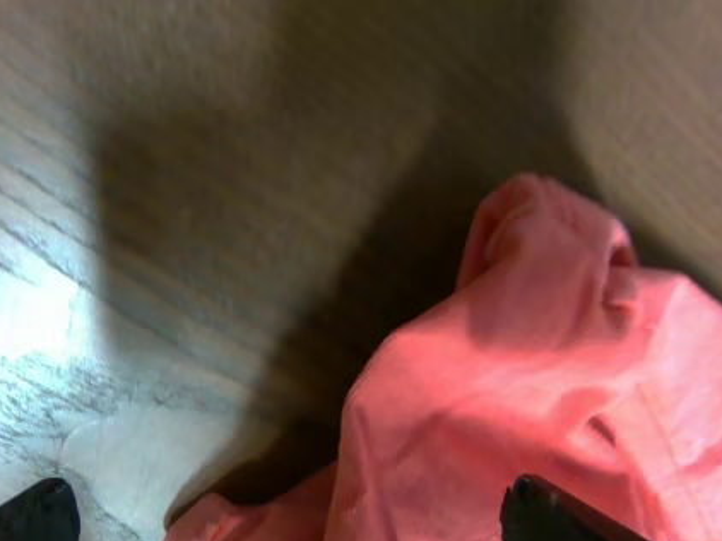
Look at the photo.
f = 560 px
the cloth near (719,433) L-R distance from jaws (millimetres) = right: 141
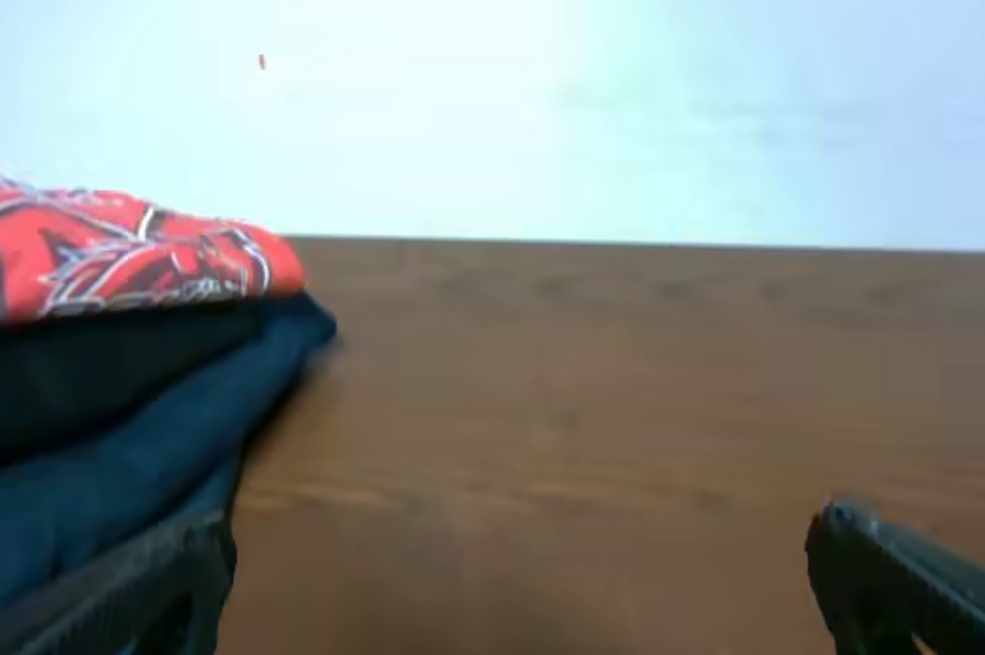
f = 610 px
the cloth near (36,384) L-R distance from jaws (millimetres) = left: 203
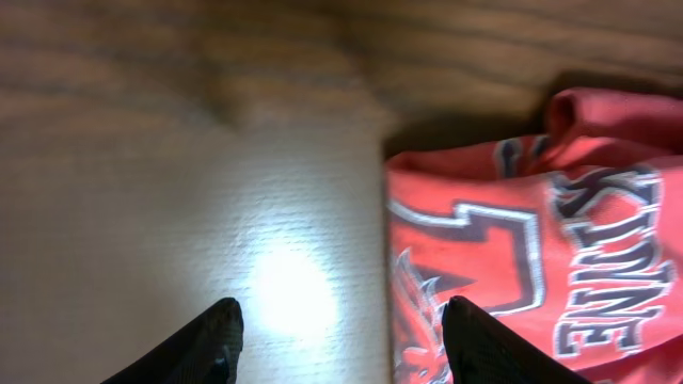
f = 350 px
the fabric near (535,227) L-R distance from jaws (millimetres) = right: 76
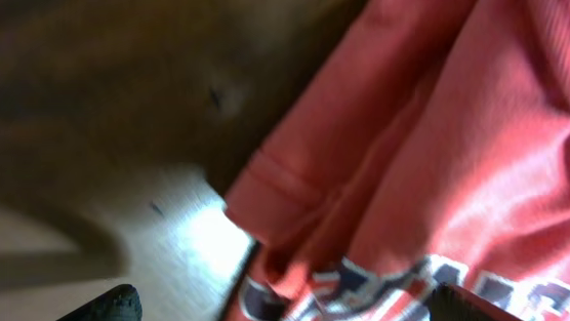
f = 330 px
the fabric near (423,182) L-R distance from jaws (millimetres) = right: 39
